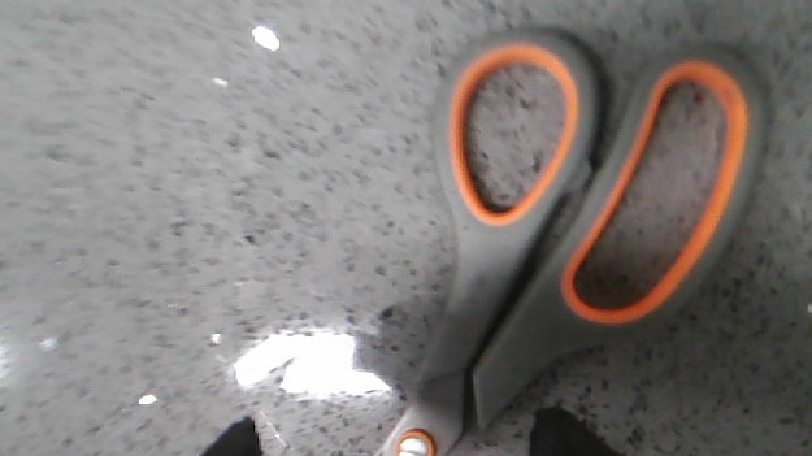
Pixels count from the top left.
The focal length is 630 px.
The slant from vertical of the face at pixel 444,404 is 85 degrees.
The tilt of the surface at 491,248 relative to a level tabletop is 21 degrees.
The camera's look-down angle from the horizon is 78 degrees.
